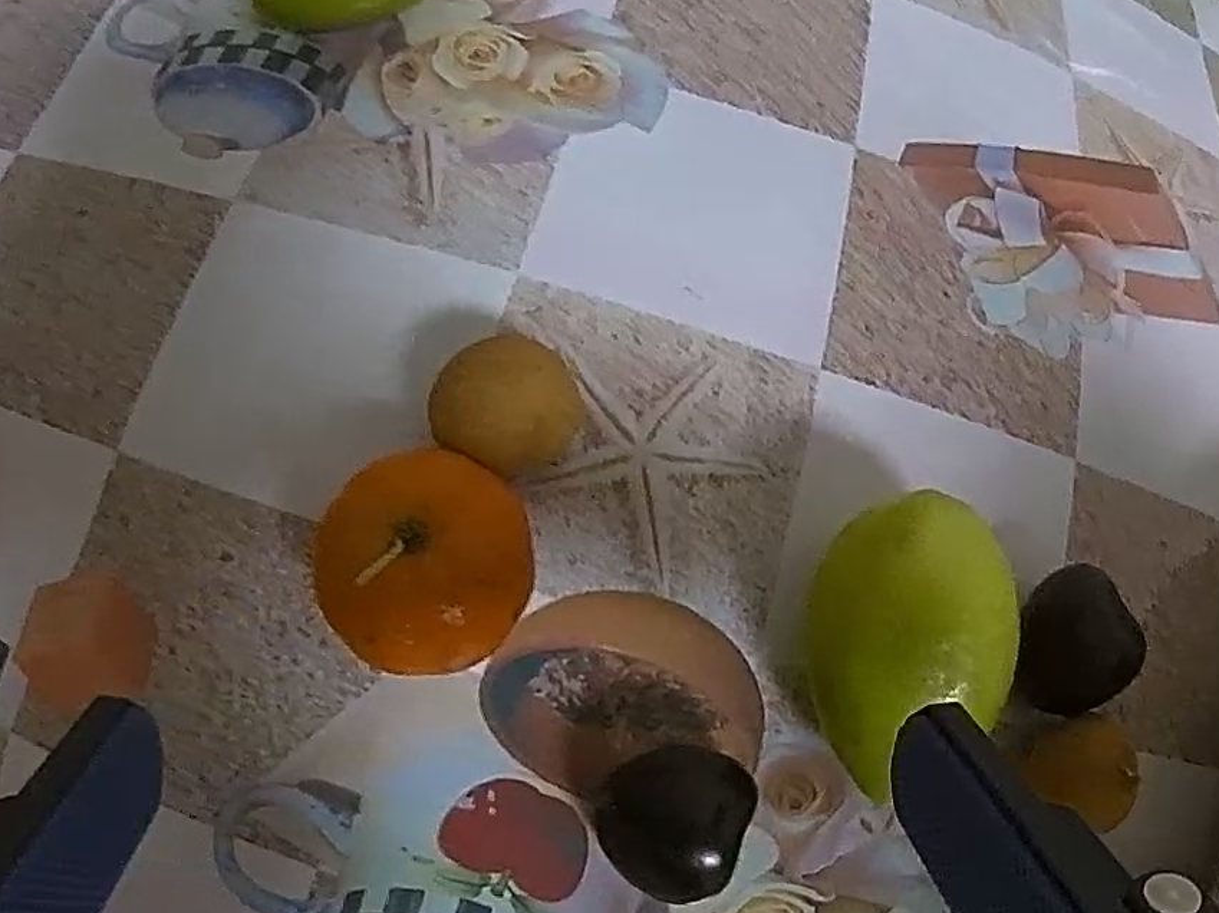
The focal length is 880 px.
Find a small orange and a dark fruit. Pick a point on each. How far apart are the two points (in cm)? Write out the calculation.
Small orange: at (419, 551), depth ≈ 13.4 cm
Dark fruit: at (1081, 636), depth ≈ 14.1 cm
Gap across the image ≈ 12.4 cm
Depth gap = 14.1 - 13.4 = 0.7 cm
Total distance = √(gap across the image² + depth gap²) = √(12.4² + 0.7²) = 12.4 cm
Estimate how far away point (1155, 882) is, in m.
0.063
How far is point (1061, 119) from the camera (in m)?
0.202
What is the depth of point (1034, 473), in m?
0.172
